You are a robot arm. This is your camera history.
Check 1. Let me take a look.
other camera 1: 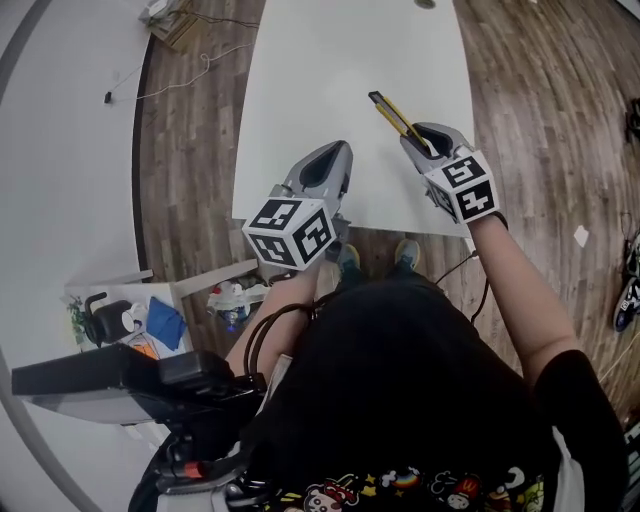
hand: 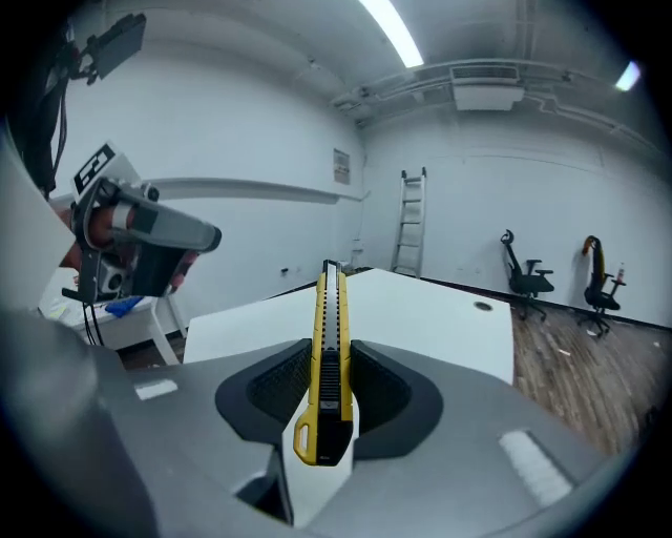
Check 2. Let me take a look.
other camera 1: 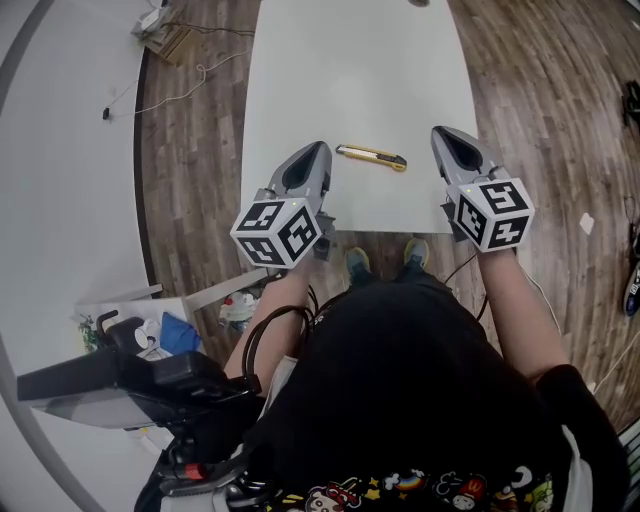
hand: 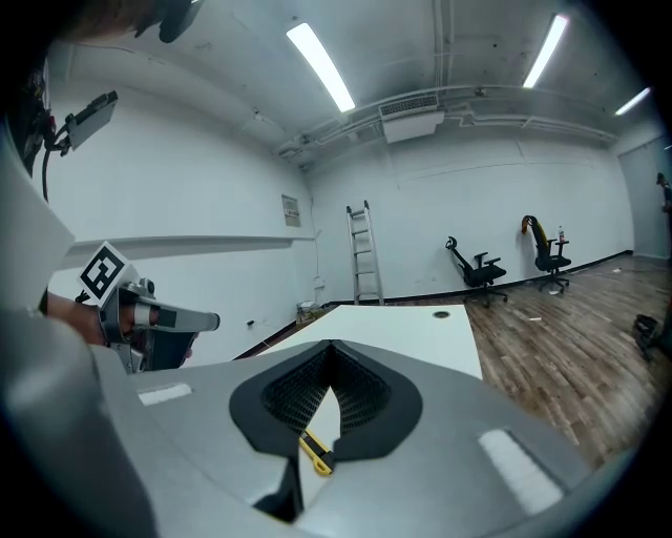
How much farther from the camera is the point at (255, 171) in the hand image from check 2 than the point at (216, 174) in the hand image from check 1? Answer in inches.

31.8 inches

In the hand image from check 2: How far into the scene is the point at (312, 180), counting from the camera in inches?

123.7 inches

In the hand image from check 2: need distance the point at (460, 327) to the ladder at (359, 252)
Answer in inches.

94.8 inches

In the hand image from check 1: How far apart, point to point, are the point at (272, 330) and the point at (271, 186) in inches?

72.6 inches

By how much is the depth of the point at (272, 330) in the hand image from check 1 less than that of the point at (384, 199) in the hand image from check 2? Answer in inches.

88.1 inches

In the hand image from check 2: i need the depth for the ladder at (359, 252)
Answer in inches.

108.7 inches

